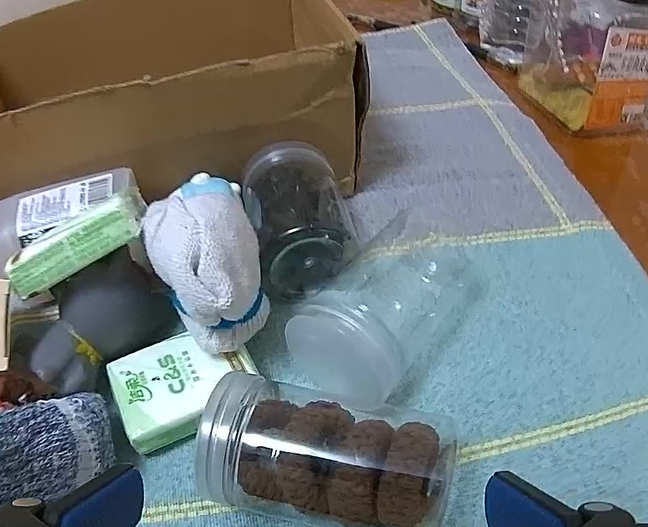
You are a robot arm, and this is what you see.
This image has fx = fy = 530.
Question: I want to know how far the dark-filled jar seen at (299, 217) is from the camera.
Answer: About 25.8 cm from the camera.

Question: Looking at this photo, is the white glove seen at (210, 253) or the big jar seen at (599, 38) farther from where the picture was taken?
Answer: The big jar is the farther one.

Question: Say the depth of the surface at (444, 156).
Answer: 36.2 cm from the camera.

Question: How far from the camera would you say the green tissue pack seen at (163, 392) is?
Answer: Around 21.7 cm.

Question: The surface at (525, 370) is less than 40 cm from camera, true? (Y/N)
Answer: Y.

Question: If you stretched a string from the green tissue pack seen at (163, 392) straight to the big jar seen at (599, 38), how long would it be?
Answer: 37.0 cm

